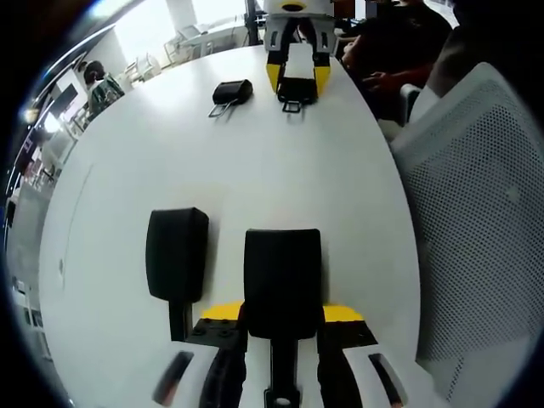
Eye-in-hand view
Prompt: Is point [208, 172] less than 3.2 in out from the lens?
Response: No

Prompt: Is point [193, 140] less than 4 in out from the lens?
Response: No

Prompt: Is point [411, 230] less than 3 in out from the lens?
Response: No

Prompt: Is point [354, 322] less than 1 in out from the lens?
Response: No

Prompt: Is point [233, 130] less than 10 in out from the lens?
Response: Yes

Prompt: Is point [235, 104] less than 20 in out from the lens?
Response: Yes

